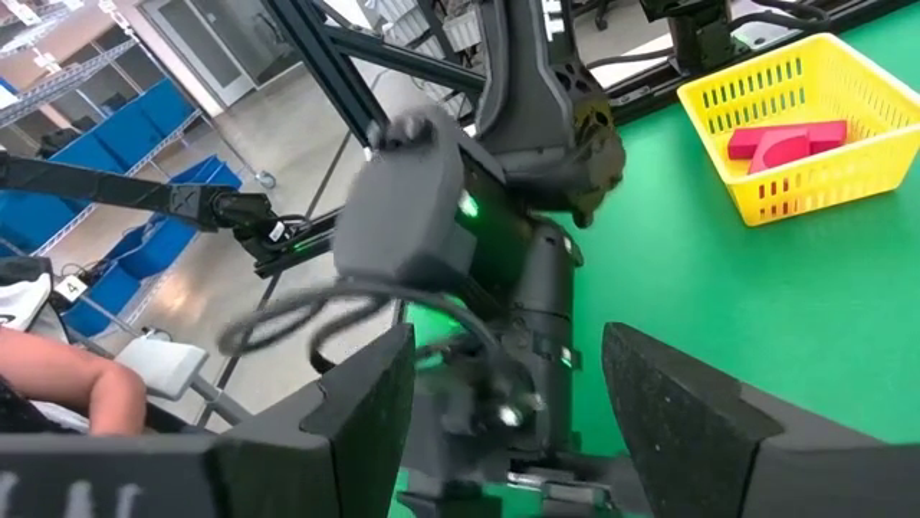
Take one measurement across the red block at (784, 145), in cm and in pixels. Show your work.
Physical size: about 4.0 cm
Endpoints: (755, 154), (808, 138)
Apparent size = sqrt((808 - 755)^2 + (154 - 138)^2) = 55 px
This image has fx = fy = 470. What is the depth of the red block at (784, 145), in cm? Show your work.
Depth = focal length * physical size / apparent size = 470 * 4.0 / 55 = 34.2 cm
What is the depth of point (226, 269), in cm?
265.8
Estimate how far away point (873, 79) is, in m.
0.306
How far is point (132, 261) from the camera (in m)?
2.294
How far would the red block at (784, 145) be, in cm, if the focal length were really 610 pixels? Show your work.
Depth = focal length * physical size / apparent size = 610 * 4.0 / 55 = 44.4 cm
